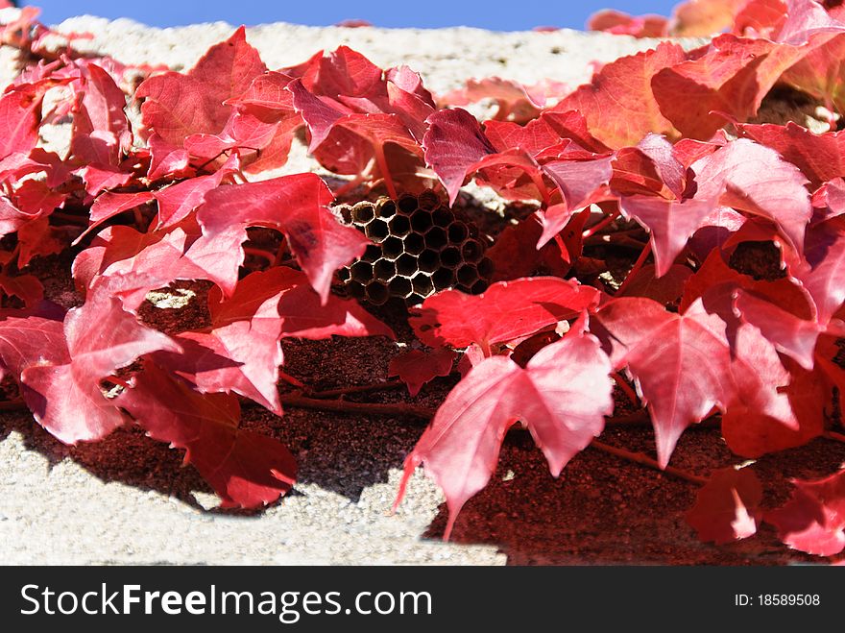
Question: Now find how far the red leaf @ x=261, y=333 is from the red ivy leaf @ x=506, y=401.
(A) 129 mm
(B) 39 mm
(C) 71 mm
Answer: (C) 71 mm

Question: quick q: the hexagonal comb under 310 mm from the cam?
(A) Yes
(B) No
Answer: (B) No

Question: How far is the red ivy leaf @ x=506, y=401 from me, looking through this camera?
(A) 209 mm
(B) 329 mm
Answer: (B) 329 mm

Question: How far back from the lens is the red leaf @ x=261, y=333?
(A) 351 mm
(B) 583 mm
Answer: (A) 351 mm

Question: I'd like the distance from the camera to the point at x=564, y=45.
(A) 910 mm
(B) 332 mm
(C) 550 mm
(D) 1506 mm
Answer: (C) 550 mm

